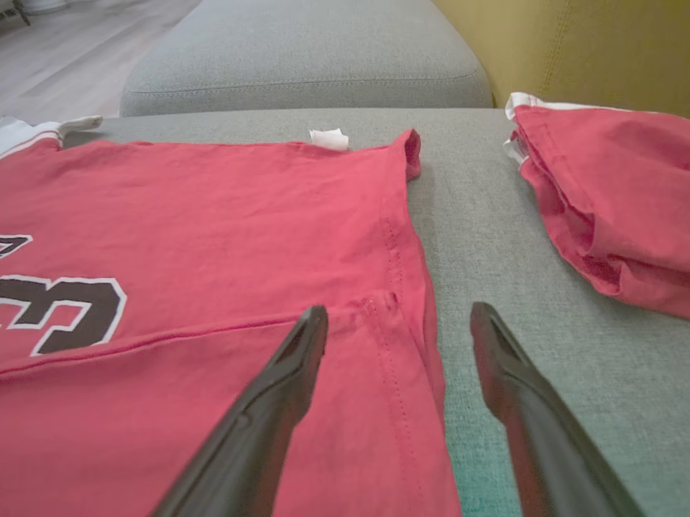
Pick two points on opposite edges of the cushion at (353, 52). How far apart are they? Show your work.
True size ≈ 48.5 cm
Edge pixels: (144, 58), (470, 50)
Size in the image = √((470 − 144)² + (58 − 50)²) = 326 px
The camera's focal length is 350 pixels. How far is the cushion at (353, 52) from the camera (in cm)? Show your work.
Distance = focal length × true size ÷ size in the image = 350 × 48.5 ÷ 326 = 52.1 cm
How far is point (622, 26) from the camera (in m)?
0.392
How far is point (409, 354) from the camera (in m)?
0.141
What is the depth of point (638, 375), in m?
0.153
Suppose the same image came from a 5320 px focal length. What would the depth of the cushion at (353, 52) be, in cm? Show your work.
Distance = focal length × true size ÷ size in the image = 5320 × 48.5 ÷ 326 = 791.5 cm
